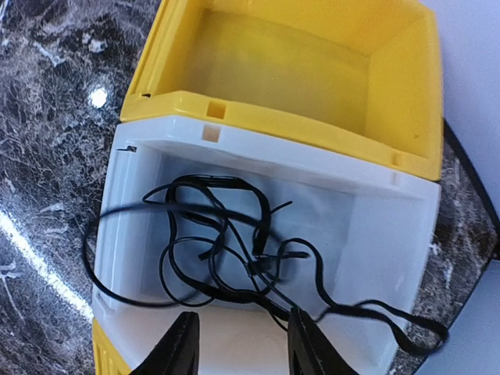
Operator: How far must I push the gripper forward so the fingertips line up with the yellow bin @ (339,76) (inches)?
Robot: 5.9 inches more.
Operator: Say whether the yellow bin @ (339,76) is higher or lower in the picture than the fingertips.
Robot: The yellow bin @ (339,76) is higher in the picture.
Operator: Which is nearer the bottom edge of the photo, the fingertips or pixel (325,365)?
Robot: Pixel (325,365) is nearer the bottom of the photo than the fingertips.
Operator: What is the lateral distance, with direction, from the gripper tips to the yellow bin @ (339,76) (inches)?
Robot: For the yellow bin @ (339,76): 3.0 inches right.
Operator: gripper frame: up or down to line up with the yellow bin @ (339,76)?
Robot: It's up.
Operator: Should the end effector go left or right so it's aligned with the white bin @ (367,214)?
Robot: I'm going with right.
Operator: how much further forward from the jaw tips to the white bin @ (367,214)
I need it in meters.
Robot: It's 0.086 meters.
